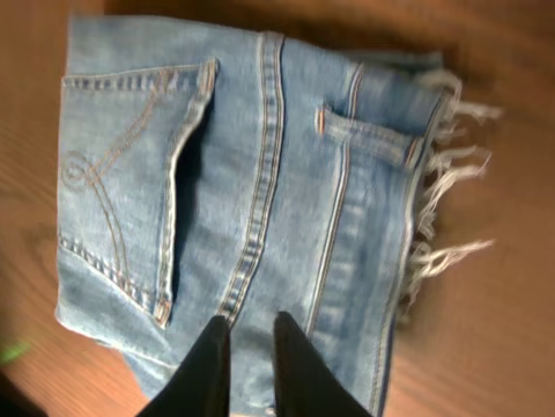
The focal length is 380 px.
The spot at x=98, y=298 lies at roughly 9.2 inches from the camera.
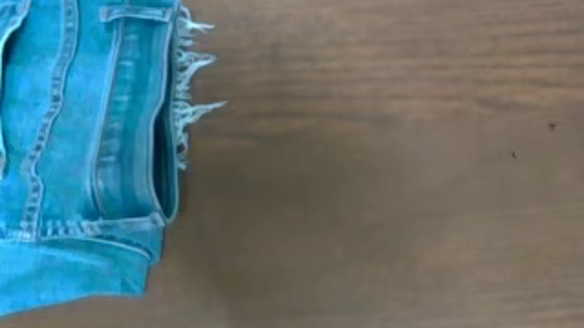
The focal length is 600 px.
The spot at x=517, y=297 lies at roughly 15.9 inches from the camera.
